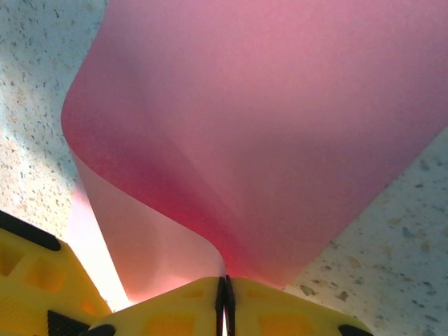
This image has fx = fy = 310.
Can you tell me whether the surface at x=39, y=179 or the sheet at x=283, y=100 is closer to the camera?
Comparing the surface at x=39, y=179 with the sheet at x=283, y=100, the nearer to the camera is the sheet at x=283, y=100.
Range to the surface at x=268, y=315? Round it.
From where the picture was taken, the surface at x=268, y=315 is about 7 cm away.
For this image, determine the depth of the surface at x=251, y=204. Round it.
The camera sees the surface at x=251, y=204 at a depth of 9 cm.
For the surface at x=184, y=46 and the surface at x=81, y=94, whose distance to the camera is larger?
From the camera's viewpoint, the farther of the surface at x=184, y=46 and the surface at x=81, y=94 is the surface at x=81, y=94.
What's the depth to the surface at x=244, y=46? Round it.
The surface at x=244, y=46 is at a depth of 8 cm.
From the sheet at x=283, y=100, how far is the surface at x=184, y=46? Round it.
Straight-line distance, the sheet at x=283, y=100 to the surface at x=184, y=46: 3 cm.
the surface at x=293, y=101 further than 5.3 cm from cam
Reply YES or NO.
YES
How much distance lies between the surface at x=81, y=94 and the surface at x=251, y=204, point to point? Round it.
The distance of the surface at x=81, y=94 from the surface at x=251, y=204 is about 8 cm.
